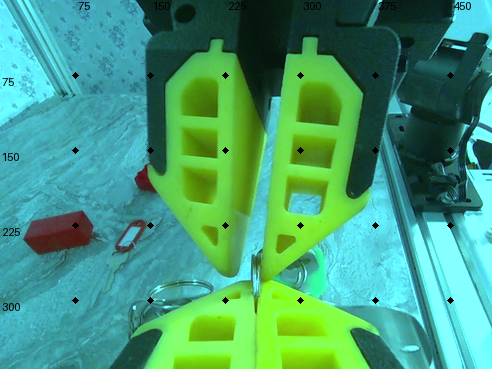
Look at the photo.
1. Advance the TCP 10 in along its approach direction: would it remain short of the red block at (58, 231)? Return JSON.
{"answer": false}
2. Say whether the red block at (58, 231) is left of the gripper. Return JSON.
{"answer": true}
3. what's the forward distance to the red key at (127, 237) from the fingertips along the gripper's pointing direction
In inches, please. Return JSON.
{"answer_in": 8.6}
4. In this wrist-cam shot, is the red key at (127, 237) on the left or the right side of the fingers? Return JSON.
{"answer": "left"}
